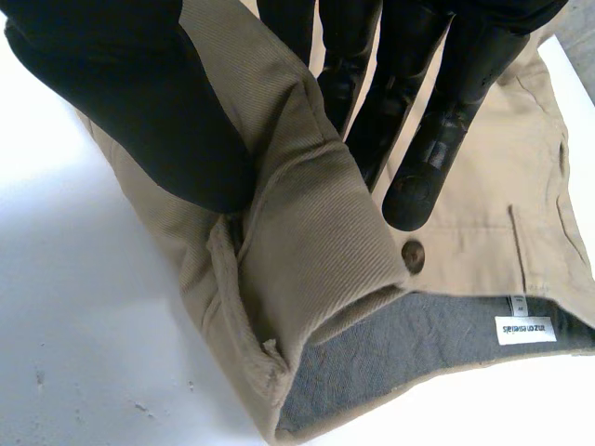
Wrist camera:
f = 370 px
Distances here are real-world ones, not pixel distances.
measured distance the spot at (550,45) to the spot at (577,173): 25 centimetres.
sensor-to-spot at (559,34) distance: 62 centimetres.
real distance the spot at (577,144) to the spot at (580,75): 17 centimetres.
depth to the spot at (577,144): 52 centimetres.
estimated depth of the spot at (580,75): 61 centimetres.
camera depth of the spot at (550,45): 60 centimetres.
camera range to the spot at (577,173): 50 centimetres.
